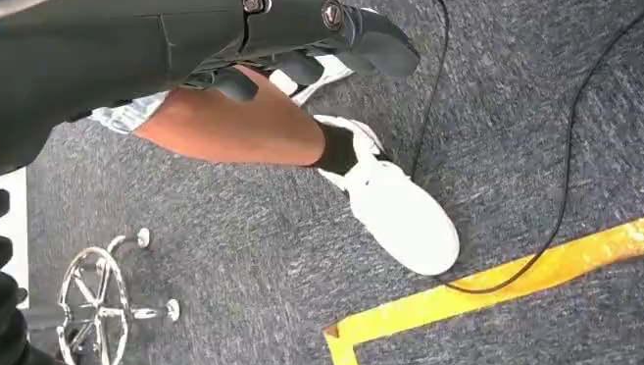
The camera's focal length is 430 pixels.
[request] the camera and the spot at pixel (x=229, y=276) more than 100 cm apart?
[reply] No
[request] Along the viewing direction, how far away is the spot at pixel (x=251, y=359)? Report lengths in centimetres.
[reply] 74.8 cm
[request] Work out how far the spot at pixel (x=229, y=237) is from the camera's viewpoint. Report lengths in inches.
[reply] 32.0 in
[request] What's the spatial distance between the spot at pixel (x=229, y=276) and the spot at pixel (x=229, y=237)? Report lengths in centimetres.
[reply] 7.2 cm
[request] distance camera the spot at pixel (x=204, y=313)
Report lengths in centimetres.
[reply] 83.8 cm
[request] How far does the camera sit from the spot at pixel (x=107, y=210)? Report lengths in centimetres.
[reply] 111.8 cm
